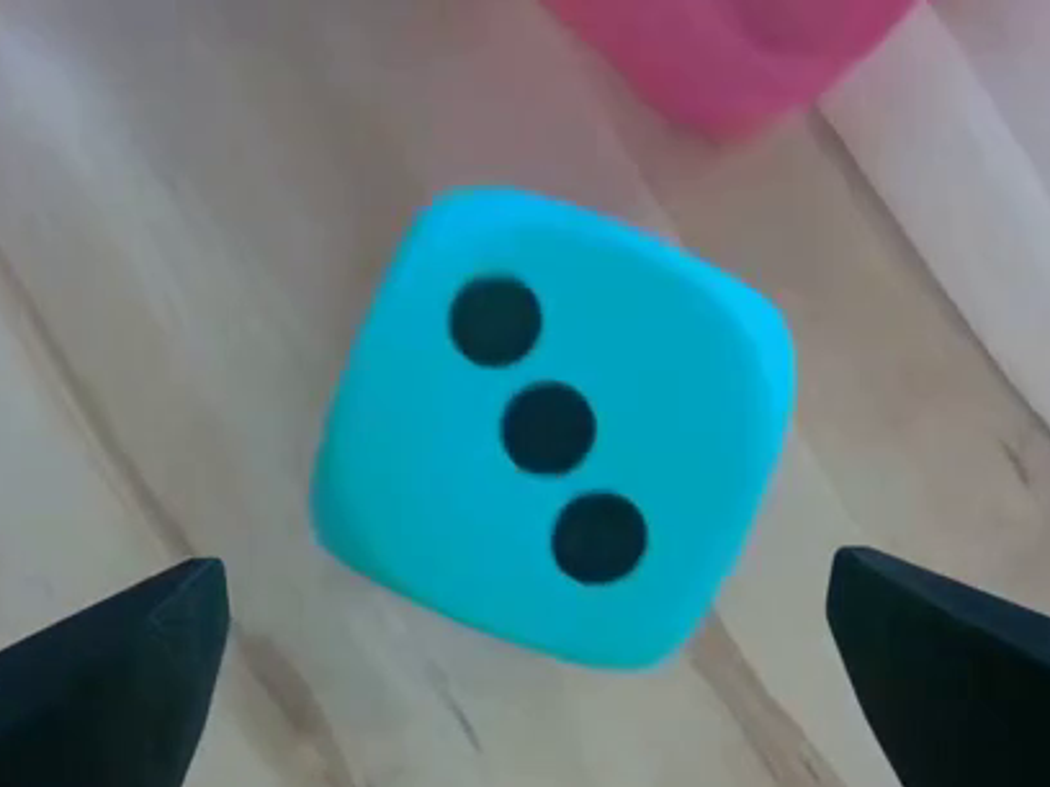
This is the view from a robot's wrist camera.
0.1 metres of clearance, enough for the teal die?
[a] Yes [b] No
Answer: [a]
